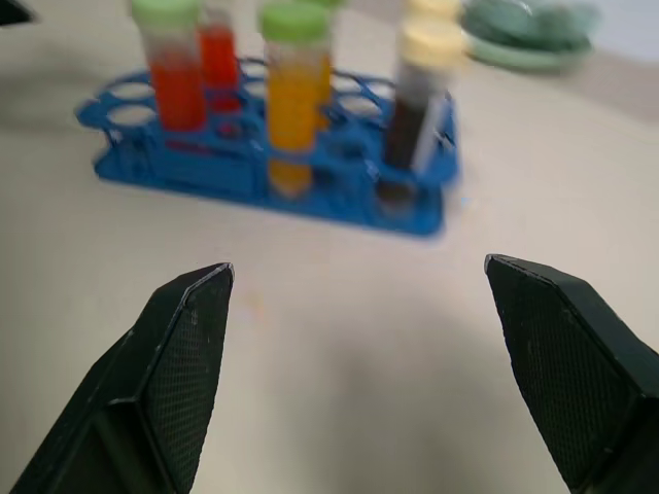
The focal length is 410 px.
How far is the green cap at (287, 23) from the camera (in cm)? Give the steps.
Physical size: about 3.4 cm
Opposite edges: (259, 23), (327, 23)
Size in the image = 327 - 259 = 68 px
Depth = focal length * physical size / size in the image = 410 * 3.4 / 68 = 20.5 cm
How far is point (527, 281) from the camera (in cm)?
8.3
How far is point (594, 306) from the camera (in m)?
0.069
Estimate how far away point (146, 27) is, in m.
0.207
